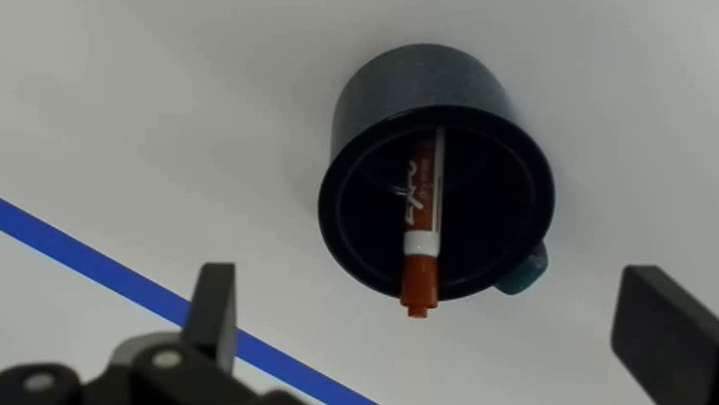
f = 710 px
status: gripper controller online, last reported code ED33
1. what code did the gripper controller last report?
it last reported code ED33.
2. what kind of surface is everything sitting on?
a plain white surface with a blue stripe
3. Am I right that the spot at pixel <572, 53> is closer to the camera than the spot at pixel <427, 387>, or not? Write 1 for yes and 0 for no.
1
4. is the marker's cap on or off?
the cap is on.
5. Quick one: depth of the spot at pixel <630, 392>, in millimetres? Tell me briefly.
499 mm.
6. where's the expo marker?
inside the dark mug
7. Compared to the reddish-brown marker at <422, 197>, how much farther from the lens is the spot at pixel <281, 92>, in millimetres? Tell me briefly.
Around 58 mm deeper.
